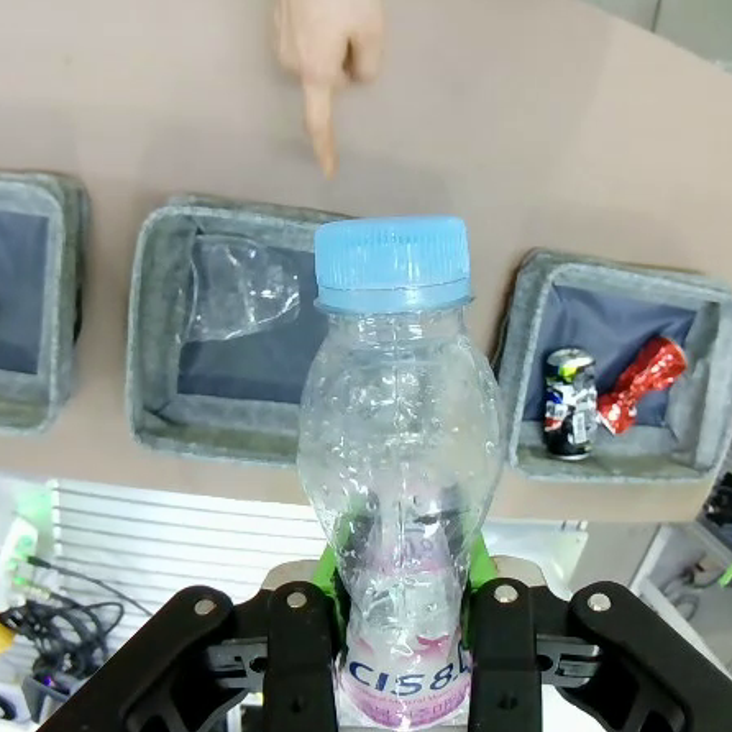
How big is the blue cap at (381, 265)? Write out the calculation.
Actual size ~ 2.8 cm
Edges: (315, 268), (468, 262)
Apparent size = sqrt((468 - 315)**2 + (268 - 262)**2) = 153 px
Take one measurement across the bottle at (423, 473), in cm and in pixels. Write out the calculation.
Actual size ~ 3.9 cm
Edges: (297, 465), (498, 478)
Apparent size = sqrt((498 - 297)**2 + (478 - 465)**2) = 201 px
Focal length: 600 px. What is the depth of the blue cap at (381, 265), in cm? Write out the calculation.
Depth = focal length * actual size / apparent size = 600 * 2.8 / 153 = 11.0 cm
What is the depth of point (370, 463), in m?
0.103
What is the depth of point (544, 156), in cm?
56.4
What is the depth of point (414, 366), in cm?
10.4
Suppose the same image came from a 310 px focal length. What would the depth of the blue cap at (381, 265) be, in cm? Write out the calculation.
Depth = focal length * actual size / apparent size = 310 * 2.8 / 153 = 5.7 cm
